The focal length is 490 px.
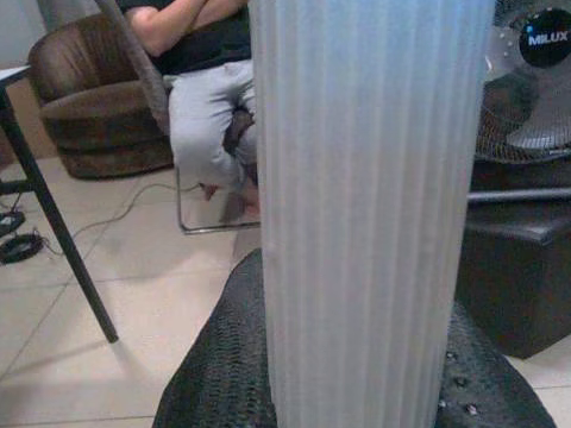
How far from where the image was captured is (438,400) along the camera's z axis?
6.1 cm

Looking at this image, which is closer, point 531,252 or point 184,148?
point 531,252

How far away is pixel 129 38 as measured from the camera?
4.549 feet

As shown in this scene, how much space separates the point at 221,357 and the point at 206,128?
132.9 cm

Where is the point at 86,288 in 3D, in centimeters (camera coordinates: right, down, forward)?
(-46.7, 17.4, 111.9)

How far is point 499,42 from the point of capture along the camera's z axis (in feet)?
2.941

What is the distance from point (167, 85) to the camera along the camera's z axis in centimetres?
146.3

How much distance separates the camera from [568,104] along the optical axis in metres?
0.912

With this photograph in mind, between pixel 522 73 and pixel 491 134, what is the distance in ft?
0.408

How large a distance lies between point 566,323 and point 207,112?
1.039 meters

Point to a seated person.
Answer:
(195, 50)

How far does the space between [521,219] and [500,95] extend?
241 millimetres

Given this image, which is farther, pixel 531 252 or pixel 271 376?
pixel 531 252

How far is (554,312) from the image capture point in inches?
37.43

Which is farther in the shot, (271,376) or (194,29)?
(194,29)

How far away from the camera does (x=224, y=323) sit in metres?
0.067

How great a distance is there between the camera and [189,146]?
131.6 cm

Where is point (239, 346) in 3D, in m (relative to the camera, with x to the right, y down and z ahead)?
(-0.006, 0.017, 0.062)
